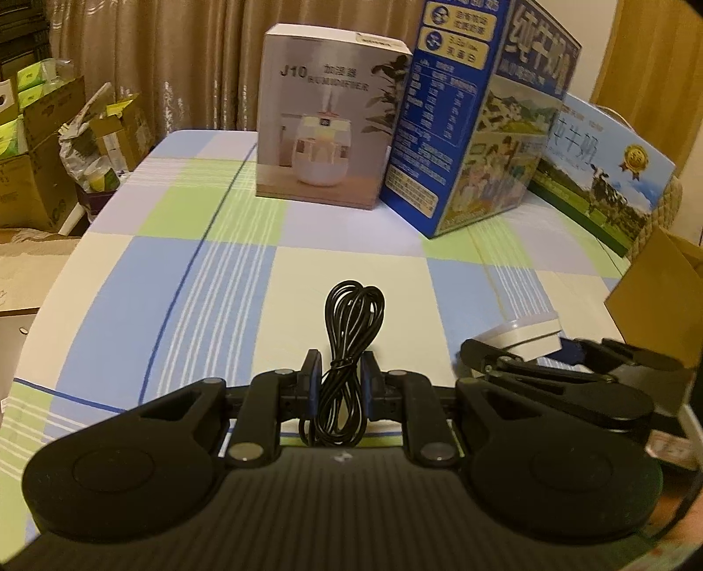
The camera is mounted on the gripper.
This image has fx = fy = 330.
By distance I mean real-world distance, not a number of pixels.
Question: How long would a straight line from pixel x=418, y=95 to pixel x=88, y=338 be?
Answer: 36.4 centimetres

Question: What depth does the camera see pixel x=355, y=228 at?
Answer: 33.8 centimetres

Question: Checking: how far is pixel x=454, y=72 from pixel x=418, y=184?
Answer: 12.5 centimetres

